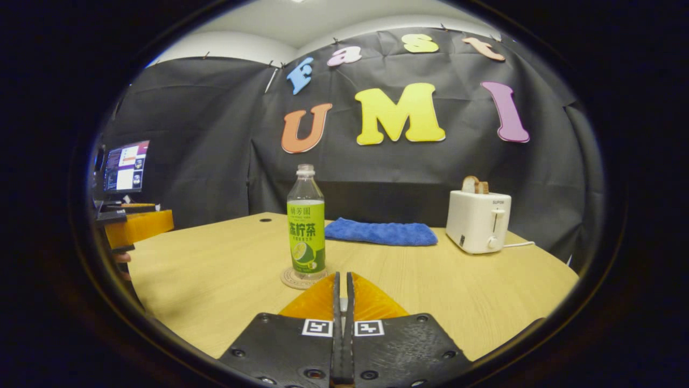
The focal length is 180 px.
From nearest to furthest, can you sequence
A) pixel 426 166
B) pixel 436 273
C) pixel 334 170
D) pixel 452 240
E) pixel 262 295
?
pixel 262 295
pixel 436 273
pixel 452 240
pixel 426 166
pixel 334 170

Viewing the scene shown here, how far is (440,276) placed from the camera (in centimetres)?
24.8

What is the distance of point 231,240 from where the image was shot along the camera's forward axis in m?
0.415

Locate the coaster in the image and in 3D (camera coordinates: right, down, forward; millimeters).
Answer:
(290, 282), at (-91, 155, 239)

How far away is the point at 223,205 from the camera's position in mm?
861

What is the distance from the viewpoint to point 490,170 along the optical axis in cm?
42.4

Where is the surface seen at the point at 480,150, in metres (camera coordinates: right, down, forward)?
(0.458, -0.188, 0.430)

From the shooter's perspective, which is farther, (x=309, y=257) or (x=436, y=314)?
(x=309, y=257)

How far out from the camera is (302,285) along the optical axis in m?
0.232

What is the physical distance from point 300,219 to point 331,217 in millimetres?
495

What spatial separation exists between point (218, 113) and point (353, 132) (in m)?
0.955

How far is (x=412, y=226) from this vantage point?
0.532m

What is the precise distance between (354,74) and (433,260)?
3.179 feet

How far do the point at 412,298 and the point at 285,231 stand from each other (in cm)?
46.1

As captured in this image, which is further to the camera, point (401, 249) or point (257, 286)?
point (401, 249)

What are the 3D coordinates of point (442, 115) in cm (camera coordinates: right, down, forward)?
(35.6, -35.1, 48.9)

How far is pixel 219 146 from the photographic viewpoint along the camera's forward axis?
32.00 inches

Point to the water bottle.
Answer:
[306,226]

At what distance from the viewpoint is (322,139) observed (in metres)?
0.740
